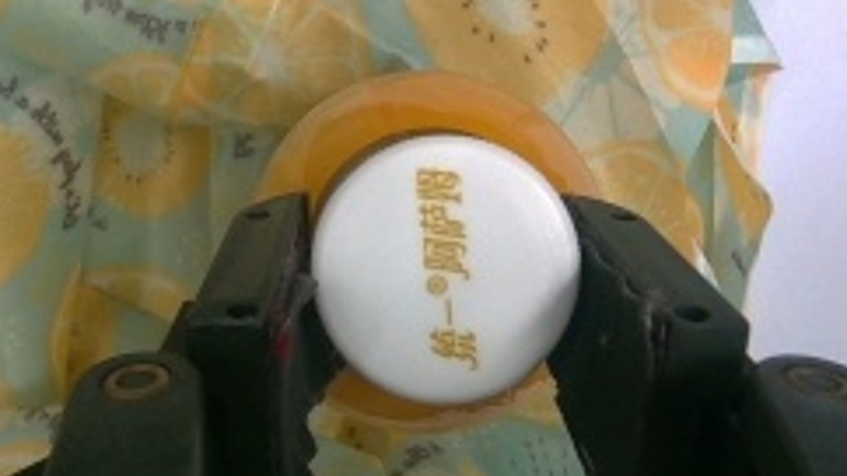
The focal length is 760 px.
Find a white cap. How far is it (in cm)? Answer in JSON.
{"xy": [442, 239], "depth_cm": 9.2}
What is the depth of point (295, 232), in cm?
9.8
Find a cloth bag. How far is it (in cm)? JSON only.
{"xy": [5, 22], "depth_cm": 16.5}
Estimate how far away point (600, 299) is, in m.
0.088
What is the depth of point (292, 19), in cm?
17.0
